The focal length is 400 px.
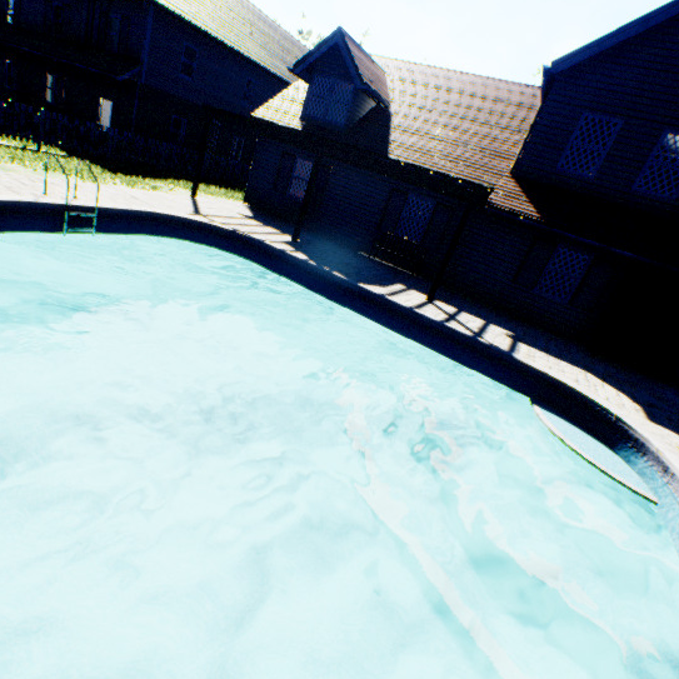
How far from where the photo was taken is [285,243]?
40.6 ft

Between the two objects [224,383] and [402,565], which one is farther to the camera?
[224,383]

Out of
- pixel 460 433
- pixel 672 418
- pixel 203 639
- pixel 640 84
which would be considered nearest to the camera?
pixel 203 639

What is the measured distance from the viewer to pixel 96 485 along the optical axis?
5.58 metres

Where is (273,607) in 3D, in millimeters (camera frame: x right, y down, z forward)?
(-830, 3275, 5022)

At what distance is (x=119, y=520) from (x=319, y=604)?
2836mm

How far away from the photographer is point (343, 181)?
15.1 metres

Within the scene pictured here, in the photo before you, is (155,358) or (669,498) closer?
(669,498)

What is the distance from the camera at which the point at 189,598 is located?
4.75m

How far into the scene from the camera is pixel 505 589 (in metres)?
5.89

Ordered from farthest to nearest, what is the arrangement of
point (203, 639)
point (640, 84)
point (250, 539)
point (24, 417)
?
1. point (640, 84)
2. point (24, 417)
3. point (250, 539)
4. point (203, 639)

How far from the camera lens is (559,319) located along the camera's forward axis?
42.5 ft

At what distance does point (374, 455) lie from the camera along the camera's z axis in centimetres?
803

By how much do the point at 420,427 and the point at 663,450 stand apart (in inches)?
155

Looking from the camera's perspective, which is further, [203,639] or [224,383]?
[224,383]

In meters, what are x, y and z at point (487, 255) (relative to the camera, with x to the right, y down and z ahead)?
(4.85, -2.81, 13.46)

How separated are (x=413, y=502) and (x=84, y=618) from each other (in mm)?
4991

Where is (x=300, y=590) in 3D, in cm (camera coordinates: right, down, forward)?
(-52, 326, 533)

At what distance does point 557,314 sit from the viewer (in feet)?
42.5

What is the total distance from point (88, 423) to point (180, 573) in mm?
3108

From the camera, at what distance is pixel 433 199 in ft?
45.3

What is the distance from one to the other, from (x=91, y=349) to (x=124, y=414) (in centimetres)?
230

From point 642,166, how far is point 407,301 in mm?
7561
